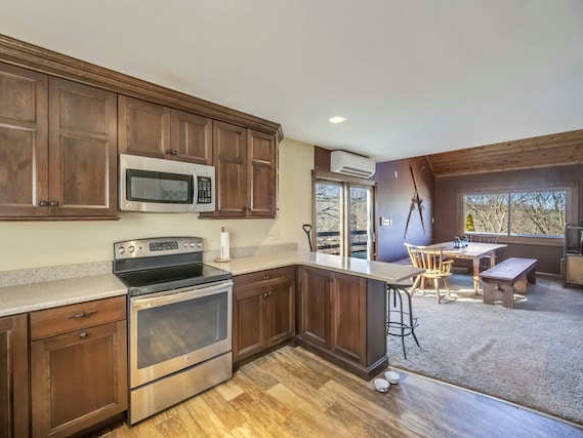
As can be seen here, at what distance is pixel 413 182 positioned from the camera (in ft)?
21.8

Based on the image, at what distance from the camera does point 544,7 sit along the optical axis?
4.69 ft

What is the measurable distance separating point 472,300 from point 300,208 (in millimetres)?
3206

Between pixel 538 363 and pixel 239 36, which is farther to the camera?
pixel 538 363

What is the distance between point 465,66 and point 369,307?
188cm

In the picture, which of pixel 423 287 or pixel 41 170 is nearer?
pixel 41 170

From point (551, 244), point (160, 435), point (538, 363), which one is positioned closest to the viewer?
point (160, 435)

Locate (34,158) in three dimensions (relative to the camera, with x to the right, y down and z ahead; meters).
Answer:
(-1.58, -0.37, 1.71)

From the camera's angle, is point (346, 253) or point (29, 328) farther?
point (346, 253)

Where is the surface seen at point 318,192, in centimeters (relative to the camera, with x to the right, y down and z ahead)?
(39, -39, 418)

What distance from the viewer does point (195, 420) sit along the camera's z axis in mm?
1894

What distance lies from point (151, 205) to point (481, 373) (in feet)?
9.96

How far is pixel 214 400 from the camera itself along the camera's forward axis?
6.85 feet

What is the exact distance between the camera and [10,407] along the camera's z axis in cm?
144

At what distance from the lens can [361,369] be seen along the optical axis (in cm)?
238

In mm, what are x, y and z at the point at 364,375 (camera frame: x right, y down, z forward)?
(595, 1289, 2352)

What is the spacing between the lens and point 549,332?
332 centimetres

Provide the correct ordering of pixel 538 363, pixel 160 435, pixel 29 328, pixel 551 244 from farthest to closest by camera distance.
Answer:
1. pixel 551 244
2. pixel 538 363
3. pixel 160 435
4. pixel 29 328

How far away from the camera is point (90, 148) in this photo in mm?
1920

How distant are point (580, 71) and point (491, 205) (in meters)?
5.83

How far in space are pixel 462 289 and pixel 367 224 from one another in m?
2.11

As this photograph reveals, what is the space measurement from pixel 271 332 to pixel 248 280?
0.60 meters

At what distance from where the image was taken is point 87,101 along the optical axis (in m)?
1.91
